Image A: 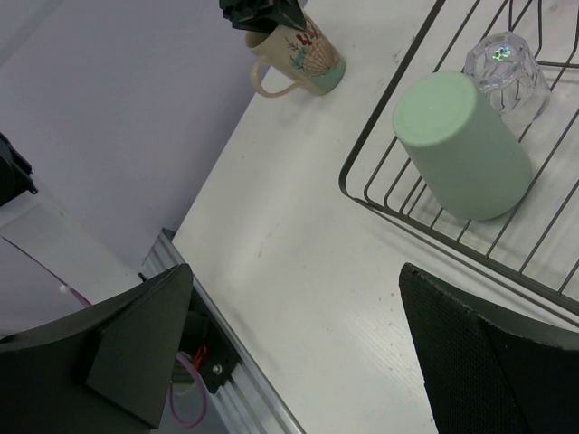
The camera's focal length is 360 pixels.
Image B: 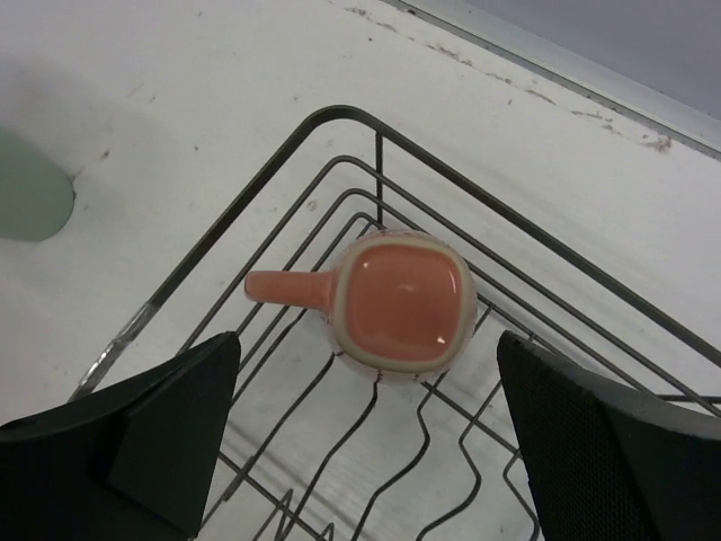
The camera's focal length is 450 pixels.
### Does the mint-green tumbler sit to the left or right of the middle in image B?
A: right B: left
B

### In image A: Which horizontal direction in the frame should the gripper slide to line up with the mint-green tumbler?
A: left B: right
B

